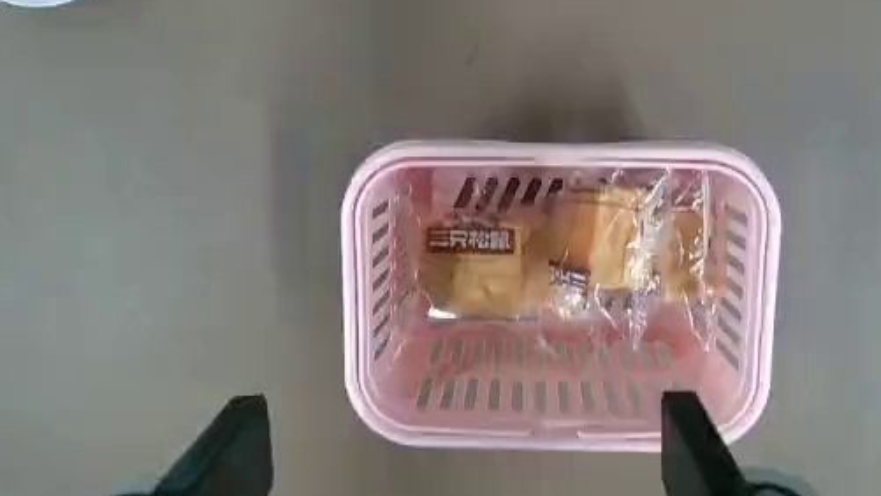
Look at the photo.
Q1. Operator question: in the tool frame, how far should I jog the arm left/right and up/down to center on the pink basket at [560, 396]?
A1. Shift 1.8 in right and 6.2 in down.

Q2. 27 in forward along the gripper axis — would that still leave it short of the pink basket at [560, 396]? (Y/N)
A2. N.

